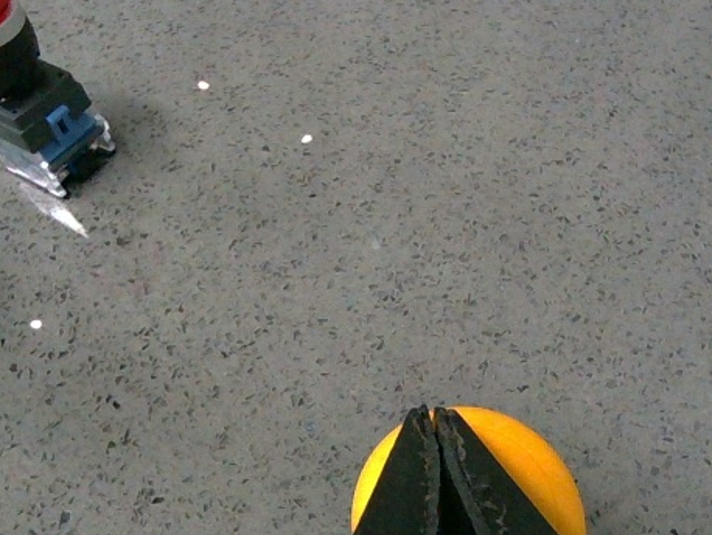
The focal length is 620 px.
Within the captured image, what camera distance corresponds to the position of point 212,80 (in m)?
0.27

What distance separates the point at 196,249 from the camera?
220 millimetres

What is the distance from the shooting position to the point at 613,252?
21.6 centimetres

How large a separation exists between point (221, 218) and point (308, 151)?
0.04 meters

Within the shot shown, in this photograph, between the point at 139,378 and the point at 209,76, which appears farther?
the point at 209,76

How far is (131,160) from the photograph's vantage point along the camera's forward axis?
24.3cm

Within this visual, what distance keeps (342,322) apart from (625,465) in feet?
0.31

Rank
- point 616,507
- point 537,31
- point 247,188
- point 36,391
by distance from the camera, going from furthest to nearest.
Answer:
point 537,31
point 247,188
point 36,391
point 616,507

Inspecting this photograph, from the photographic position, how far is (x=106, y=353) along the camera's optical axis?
0.651 feet

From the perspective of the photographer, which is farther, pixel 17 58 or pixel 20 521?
pixel 17 58

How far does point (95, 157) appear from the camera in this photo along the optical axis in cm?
24.1

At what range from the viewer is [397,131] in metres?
0.25

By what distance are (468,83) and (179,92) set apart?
122 mm

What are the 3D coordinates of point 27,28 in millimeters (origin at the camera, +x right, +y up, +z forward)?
(-102, 74, 193)

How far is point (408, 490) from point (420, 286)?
5.35 inches

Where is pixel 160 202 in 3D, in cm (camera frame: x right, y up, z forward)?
(-7.3, 2.4, 23.2)

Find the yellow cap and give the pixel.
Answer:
(523, 478)

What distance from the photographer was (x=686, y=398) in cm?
18.6
